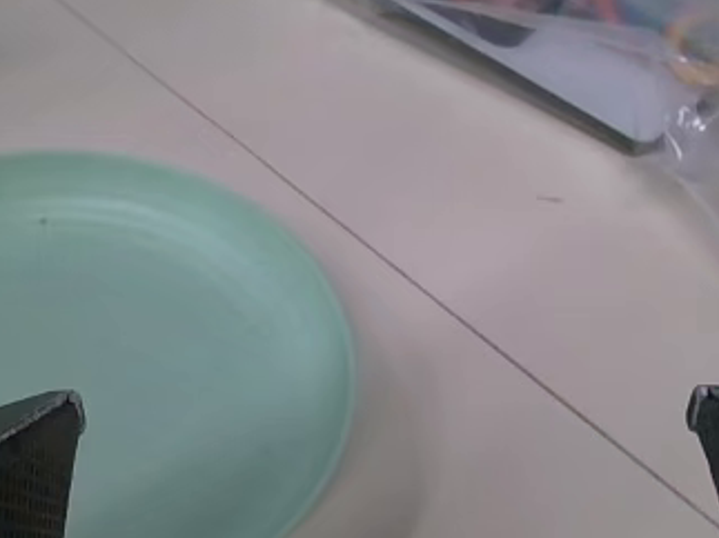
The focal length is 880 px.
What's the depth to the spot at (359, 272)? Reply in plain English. Estimated at 36.3cm.
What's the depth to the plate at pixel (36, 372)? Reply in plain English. Estimated at 28.4cm.
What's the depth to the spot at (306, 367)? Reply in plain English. Estimated at 29.8cm.
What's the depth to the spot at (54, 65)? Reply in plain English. Estimated at 42.0cm.
